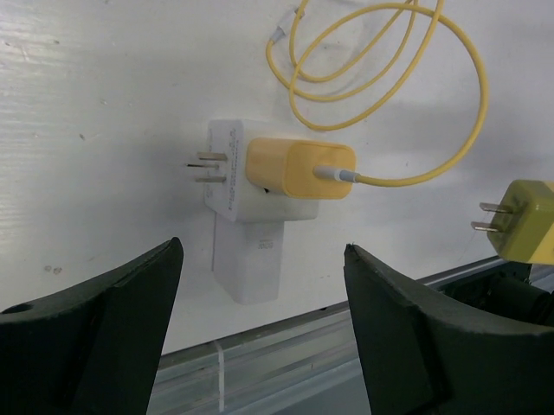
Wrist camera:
the plug near x=520, y=229 lateral offset (inches): right by 5.2
tool tip to the yellow connector near x=283, y=166 (inches): 1.5
depth reading for the plug near x=520, y=229 (inches): 6.8
